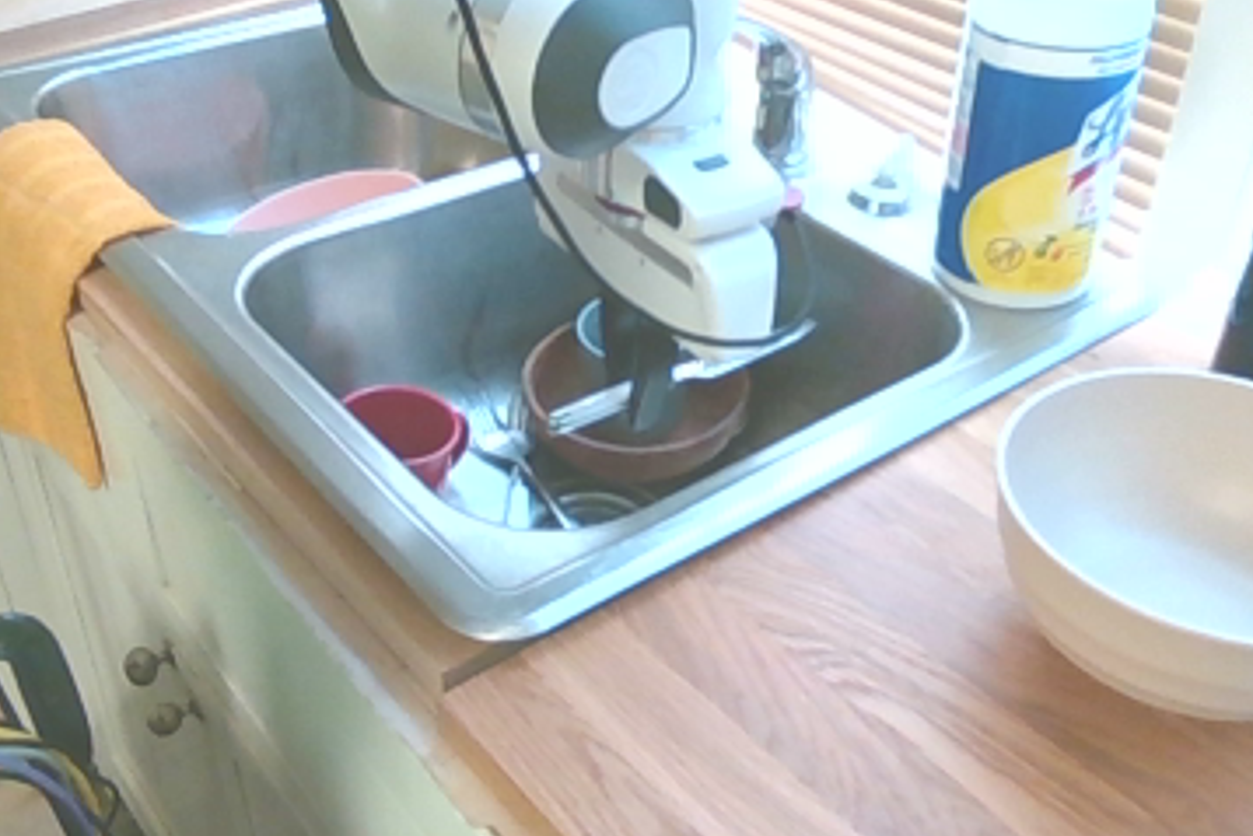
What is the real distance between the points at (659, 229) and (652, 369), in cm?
12.9
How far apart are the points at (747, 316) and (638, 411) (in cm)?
14.6
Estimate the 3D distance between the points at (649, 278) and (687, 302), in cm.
3.8
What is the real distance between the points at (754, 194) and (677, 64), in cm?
9.1
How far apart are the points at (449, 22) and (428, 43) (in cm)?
1.6
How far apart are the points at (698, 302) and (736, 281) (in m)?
0.027
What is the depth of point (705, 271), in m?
0.726
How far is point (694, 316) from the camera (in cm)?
76.0
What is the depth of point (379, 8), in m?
0.670
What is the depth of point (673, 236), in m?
0.736
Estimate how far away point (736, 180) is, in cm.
72.9
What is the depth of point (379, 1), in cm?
67.0
